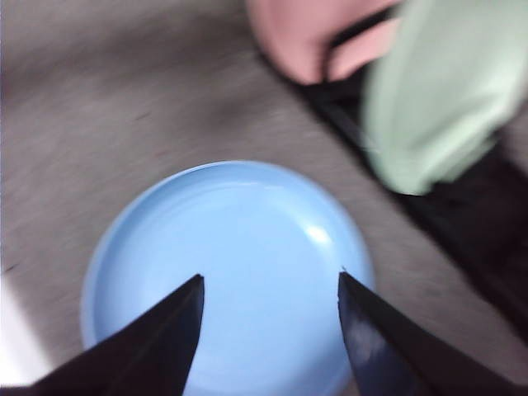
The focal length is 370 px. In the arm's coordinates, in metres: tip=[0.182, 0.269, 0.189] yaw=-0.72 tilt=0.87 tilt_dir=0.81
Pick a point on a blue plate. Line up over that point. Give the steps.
Blue plate: at (240, 248)
Spot straight below the gripper: (258, 348)
Offset right in the picture: about -0.017 m
Offset up in the picture: about 0.073 m
Picture right, in the arm's axes = (cos(yaw), sin(yaw)) = (cos(-0.72), sin(-0.72)) = (0.752, -0.659)
Picture up, in the arm's axes = (-sin(yaw), cos(yaw)) = (0.659, 0.752)
Move = offset right * picture right + offset up * picture up = -0.017 * (0.752, -0.659) + 0.073 * (0.659, 0.752) = (0.035, 0.066) m
Goal = tip + move = (0.182, 0.269) + (0.035, 0.066) = (0.217, 0.335) m
Length of the move = sqrt(0.035^2 + 0.066^2) = 0.075 m
Lined up before the move (within 0.02 m)? 0.075 >= 0.02, so no
